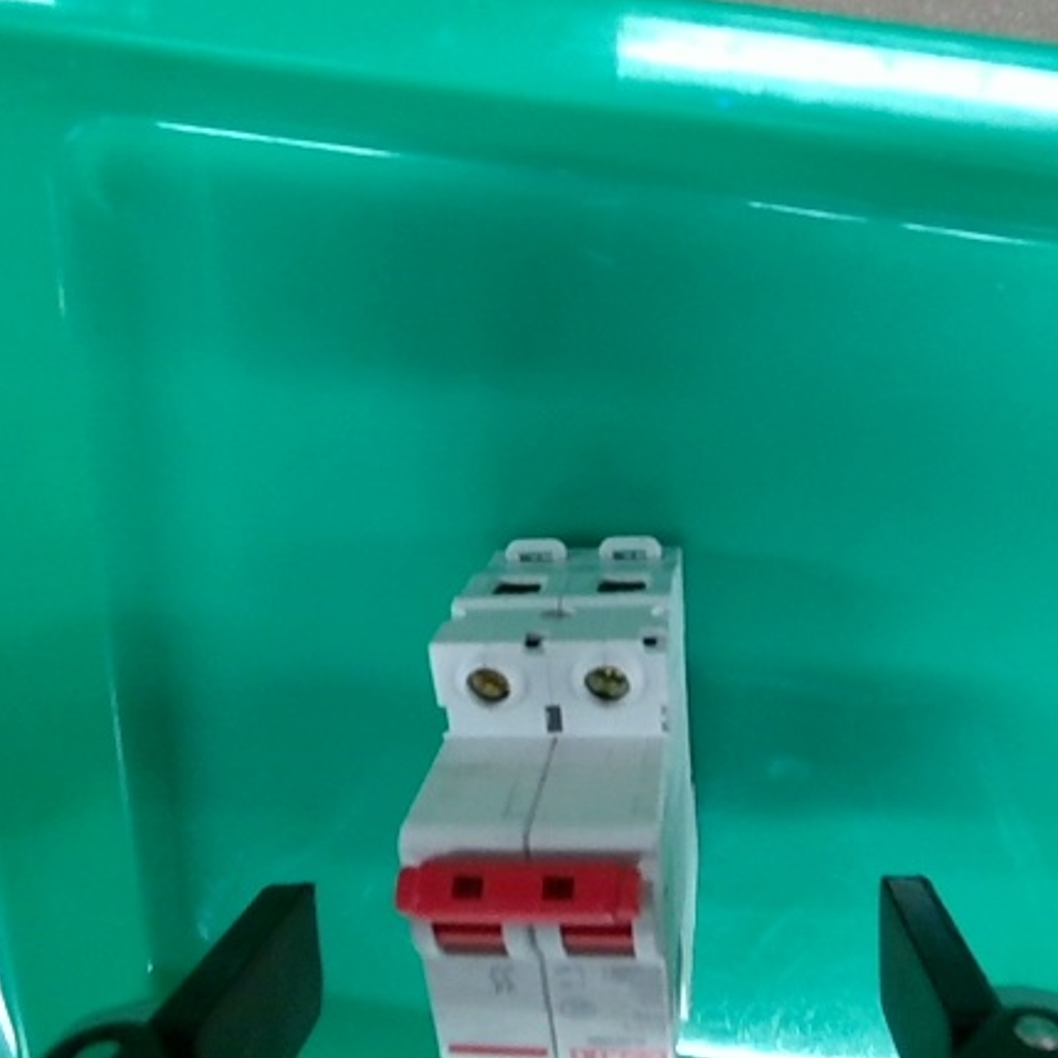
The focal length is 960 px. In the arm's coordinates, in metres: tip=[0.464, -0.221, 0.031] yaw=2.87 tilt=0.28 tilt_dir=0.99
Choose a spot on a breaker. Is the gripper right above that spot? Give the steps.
Breaker: at (546, 805)
Spot straight below the gripper: (599, 896)
Gap right in the image: about -0.003 m
Gap up in the image: about 0.034 m
Image right, in the arm's axes = (cos(yaw), sin(yaw)) = (cos(2.87), sin(2.87)) = (-0.963, 0.268)
Image up, in the arm's axes = (-sin(yaw), cos(yaw)) = (-0.268, -0.963)
Move = gap right * image right + gap up * image up = -0.003 * (-0.963, 0.268) + 0.034 * (-0.268, -0.963) = (-0.006, -0.034) m
New position = tip + move = (0.464, -0.221) + (-0.006, -0.034) = (0.458, -0.255) m
Length of the move = sqrt((-0.006)^2 + (-0.034)^2) = 0.035 m
Lined up (within 0.02 m)? 0.035 >= 0.02, so no
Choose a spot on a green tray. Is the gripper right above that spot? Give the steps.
Green tray: at (980, 447)
Spot straight below the gripper: (599, 896)
Gap right in the image: about 0.065 m
Gap up in the image: about 0.070 m
Image right, in the arm's axes = (cos(yaw), sin(yaw)) = (cos(2.87), sin(2.87)) = (-0.963, 0.268)
Image up, in the arm's axes = (-sin(yaw), cos(yaw)) = (-0.268, -0.963)
Move = gap right * image right + gap up * image up = 0.065 * (-0.963, 0.268) + 0.070 * (-0.268, -0.963) = (-0.081, -0.050) m
New position = tip + move = (0.464, -0.221) + (-0.081, -0.050) = (0.383, -0.271) m
Length of the move = sqrt((-0.081)^2 + (-0.050)^2) = 0.095 m
Lined up (within 0.02 m)? 0.095 >= 0.02, so no
